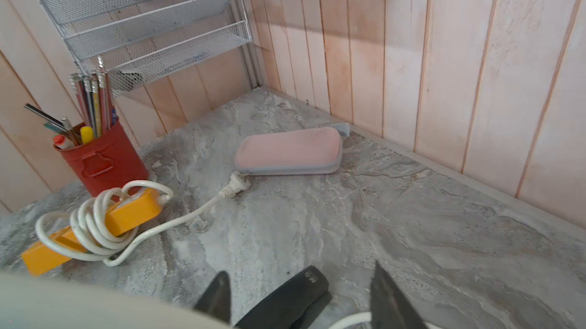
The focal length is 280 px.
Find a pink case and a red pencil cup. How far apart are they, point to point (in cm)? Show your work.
Pink case: at (307, 151), depth ≈ 43.7 cm
Red pencil cup: at (105, 163), depth ≈ 44.6 cm
Difference across the image ≈ 31.9 cm
Depth difference = 44.6 - 43.7 = 0.9 cm
Straight-line distance = √(difference across the image² + depth difference²) = √(31.9² + 0.9²) = 31.9 cm
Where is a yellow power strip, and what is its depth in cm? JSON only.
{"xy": [138, 209], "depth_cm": 37.8}
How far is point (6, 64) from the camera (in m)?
0.507
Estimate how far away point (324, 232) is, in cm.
35.8
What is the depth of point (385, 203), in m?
0.375
